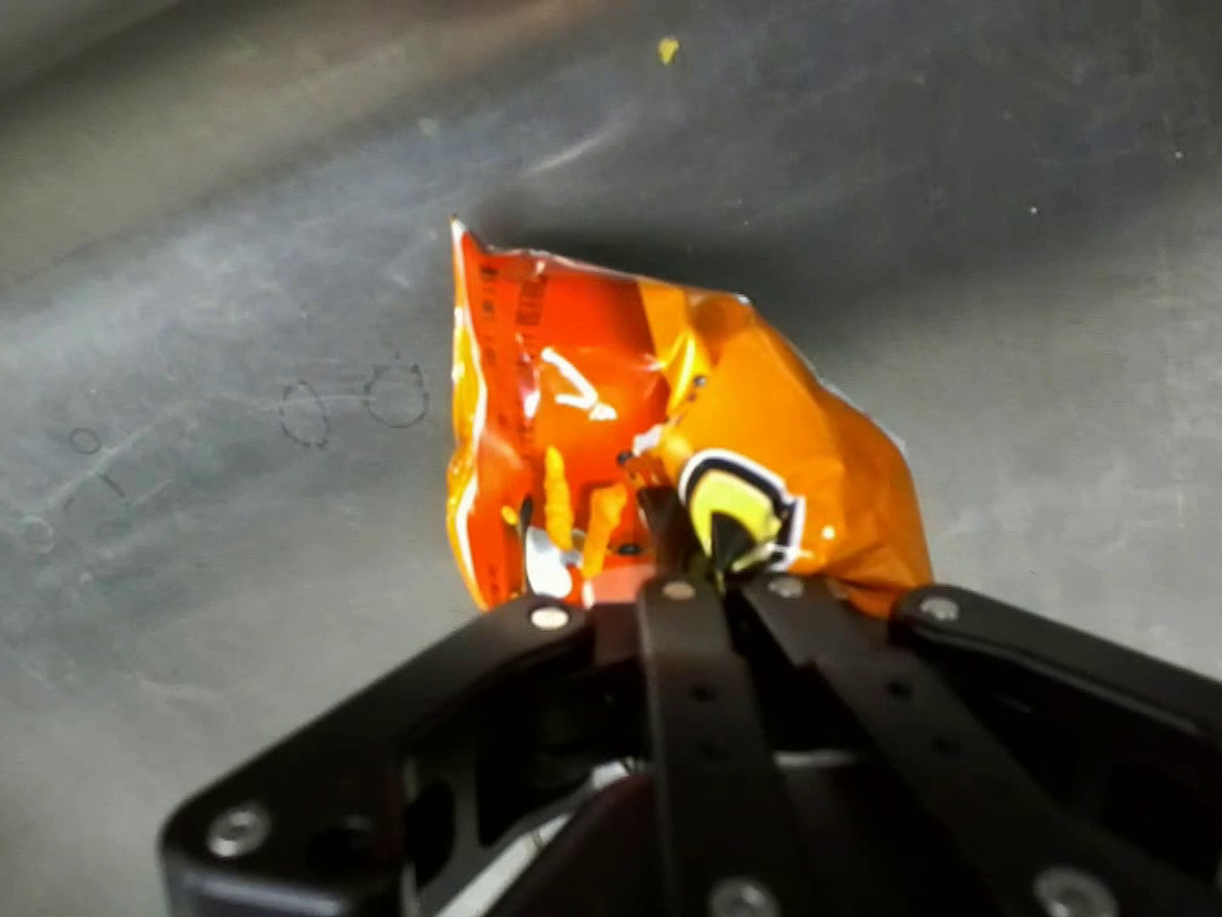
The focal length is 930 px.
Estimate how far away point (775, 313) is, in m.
0.205
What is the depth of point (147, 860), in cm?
8.0
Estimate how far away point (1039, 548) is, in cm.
23.9
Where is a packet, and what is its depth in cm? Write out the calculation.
Position in the image: (568, 344)
Endpoints: (452, 415), (869, 419)
Span in the image = sqrt((869 - 452)^2 + (419 - 415)^2) = 417 px
Physical span: about 6.9 cm
Distance = focal length * physical span / span in the image = 930 * 6.9 / 417 = 15.4 cm
